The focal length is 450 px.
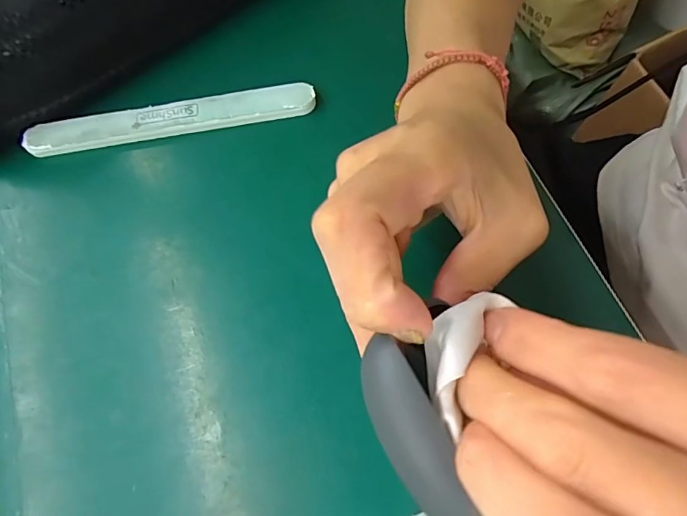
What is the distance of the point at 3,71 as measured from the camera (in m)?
0.243

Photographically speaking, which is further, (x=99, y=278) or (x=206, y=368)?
(x=99, y=278)

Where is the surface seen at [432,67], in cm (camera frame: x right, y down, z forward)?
(4.1, -8.7, 20.7)

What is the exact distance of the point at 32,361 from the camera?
0.224 meters

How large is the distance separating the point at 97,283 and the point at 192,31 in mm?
173

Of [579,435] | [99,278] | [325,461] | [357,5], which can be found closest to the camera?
[579,435]

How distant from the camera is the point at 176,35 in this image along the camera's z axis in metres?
0.290

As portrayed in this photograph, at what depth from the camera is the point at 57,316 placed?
0.232m

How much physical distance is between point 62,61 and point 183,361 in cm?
18.5

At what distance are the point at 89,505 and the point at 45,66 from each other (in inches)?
9.03

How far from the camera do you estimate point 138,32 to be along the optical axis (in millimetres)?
276

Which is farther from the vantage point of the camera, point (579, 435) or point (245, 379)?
point (245, 379)

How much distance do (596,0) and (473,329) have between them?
943 mm

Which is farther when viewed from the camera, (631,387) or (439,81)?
(439,81)

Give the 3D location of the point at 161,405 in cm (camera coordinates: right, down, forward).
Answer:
(-8.6, 6.9, 21.2)

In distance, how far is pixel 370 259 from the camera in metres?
0.108

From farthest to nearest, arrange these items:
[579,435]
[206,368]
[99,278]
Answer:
[99,278] > [206,368] > [579,435]

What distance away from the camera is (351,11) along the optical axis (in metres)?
0.321

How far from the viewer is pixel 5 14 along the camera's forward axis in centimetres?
23.5

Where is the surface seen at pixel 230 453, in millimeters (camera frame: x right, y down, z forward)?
(-51, 88, 202)

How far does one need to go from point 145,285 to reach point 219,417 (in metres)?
0.080

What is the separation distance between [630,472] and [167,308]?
20.4 cm

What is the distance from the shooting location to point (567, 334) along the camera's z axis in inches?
4.49
